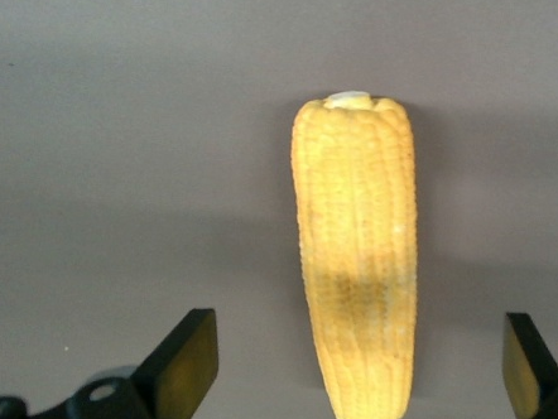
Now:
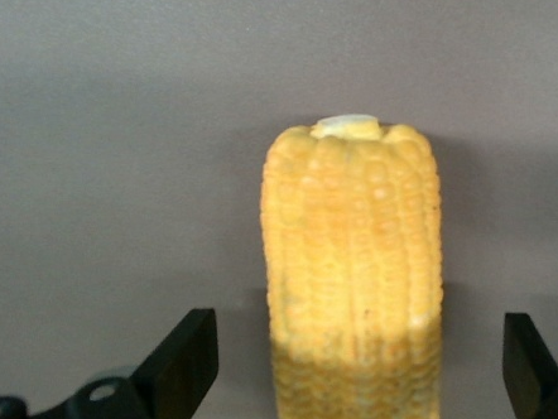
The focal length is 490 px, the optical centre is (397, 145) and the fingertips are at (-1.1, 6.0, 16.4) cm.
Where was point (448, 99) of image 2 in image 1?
[422, 76]
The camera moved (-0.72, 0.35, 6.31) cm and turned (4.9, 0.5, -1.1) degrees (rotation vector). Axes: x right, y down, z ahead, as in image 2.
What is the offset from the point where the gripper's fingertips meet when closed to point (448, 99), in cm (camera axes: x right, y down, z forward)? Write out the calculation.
Match in image 1: (422, 76)
Lens distortion: small
With the camera's turn undone = (422, 76) rotated by (-4.9, -0.5, 1.1) degrees = (418, 119)
Parallax in x = 418 - 448 = -30 px
Pixels from centre = 418 - 397 = 21 px
Depth = (focal length * move right - pixels from centre * move ahead) / parallax = (490 * (-0.72) - 21 * 6.31) / (-30) = (-352.8 - 132.51) / (-30) = -485.31 / (-30) = 16.2 cm
Right of the camera = (x - centre x) * depth / focal length = (448 - 397) * 16.2 / 490 = 1.7 cm
Down from the camera = (y - centre y) * depth / focal length = (99 - 145) * 16.2 / 490 = -1.5 cm
Offset = (right, down, depth) - fingertips = (1.7, -1.5, 16.2) - (-1.1, 6.0, 16.4) = (2.8, -7.5, -0.2) cm
Would the fingertips close on that exact spot? no
